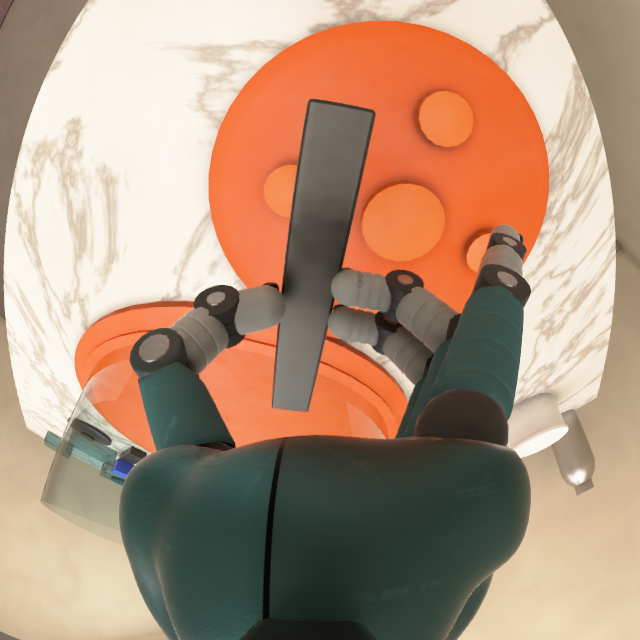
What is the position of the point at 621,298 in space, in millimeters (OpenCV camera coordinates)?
(1382, -99, 807)

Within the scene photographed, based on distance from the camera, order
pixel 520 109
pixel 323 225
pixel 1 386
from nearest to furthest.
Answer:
pixel 323 225
pixel 520 109
pixel 1 386

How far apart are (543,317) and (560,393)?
369 mm

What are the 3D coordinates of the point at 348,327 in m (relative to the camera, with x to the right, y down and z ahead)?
(0.013, 0.003, 0.130)

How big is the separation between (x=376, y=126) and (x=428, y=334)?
0.599 ft

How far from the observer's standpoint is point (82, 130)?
0.183 metres

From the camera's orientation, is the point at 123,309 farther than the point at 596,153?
Yes

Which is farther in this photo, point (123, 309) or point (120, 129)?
point (123, 309)

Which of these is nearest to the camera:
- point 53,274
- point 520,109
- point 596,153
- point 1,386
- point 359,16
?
point 359,16

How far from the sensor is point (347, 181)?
0.340 feet

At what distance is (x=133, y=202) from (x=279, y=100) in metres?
0.189

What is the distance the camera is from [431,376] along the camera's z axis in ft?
0.269

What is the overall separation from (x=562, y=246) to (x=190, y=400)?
426 mm

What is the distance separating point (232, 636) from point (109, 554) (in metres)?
2.649

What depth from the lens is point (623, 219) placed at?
2.481 ft

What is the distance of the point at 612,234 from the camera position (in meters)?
0.252

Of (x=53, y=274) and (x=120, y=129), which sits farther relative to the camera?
(x=53, y=274)

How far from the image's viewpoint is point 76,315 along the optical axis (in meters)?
0.362

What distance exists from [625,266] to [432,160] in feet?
5.059

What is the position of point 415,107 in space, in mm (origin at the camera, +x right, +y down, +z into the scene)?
(75, -168, 177)

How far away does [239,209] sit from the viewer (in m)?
0.243

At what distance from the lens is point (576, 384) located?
1.712 feet

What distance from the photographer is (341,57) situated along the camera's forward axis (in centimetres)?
15.3
